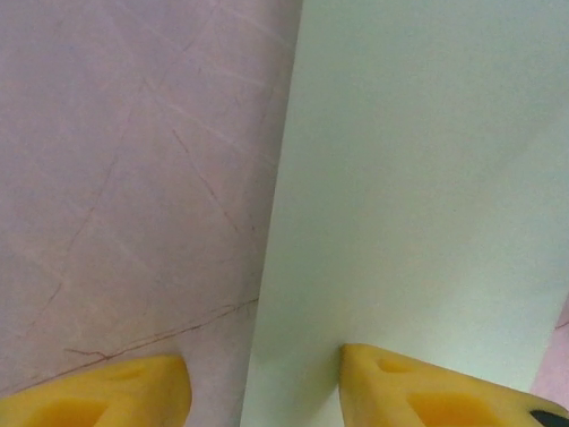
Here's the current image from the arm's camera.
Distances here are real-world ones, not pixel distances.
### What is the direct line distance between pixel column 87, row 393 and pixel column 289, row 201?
about 1.9 inches

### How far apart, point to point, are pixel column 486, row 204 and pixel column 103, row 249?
about 3.3 inches

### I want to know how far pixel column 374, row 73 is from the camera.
about 3.2 inches

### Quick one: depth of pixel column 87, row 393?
about 2.7 inches

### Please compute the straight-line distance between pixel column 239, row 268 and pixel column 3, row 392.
about 1.9 inches

